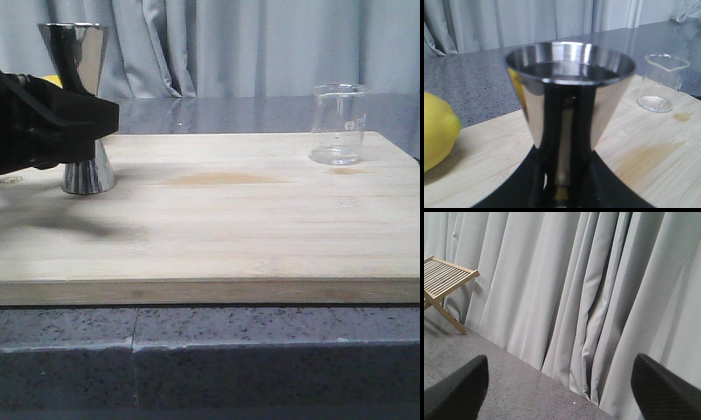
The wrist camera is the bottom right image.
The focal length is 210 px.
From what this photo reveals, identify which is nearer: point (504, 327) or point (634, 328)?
point (634, 328)

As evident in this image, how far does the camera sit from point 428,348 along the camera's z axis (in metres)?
0.702

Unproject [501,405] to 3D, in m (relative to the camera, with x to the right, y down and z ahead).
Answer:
(-0.151, 0.227, 0.513)

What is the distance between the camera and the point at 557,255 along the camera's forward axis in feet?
2.307

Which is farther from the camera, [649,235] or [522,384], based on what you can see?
[522,384]

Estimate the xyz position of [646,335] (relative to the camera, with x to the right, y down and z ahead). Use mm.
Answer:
(217, 63, 558)

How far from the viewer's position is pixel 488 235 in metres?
0.864

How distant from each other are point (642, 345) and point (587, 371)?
0.575ft

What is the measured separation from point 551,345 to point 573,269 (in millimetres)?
262

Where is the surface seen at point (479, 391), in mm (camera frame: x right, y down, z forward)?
(-40, 38, 100)

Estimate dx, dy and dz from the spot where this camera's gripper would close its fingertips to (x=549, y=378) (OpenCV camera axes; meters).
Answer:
(-0.048, 0.190, 0.585)

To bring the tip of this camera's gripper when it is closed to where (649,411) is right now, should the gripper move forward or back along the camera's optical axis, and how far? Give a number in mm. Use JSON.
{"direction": "back", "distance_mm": 19}

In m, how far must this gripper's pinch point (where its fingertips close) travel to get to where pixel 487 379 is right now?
0.041

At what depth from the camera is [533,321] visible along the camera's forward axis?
75.5 centimetres

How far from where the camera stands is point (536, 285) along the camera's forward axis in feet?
2.447

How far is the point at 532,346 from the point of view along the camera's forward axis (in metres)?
0.758

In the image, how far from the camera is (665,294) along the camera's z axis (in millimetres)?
543

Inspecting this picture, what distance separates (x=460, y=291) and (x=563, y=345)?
0.622 meters

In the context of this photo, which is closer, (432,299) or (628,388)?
(628,388)

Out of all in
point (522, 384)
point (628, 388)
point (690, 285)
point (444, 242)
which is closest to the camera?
point (690, 285)

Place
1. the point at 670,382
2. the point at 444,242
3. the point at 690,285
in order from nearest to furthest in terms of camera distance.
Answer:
the point at 670,382
the point at 690,285
the point at 444,242

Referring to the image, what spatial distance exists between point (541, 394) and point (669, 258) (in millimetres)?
493

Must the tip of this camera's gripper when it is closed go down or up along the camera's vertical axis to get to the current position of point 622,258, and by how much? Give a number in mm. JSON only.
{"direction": "up", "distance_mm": 173}

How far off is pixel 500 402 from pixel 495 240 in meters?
0.618

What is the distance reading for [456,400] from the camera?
0.261 ft

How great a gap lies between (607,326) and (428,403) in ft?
1.760

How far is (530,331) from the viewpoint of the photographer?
2.512 ft
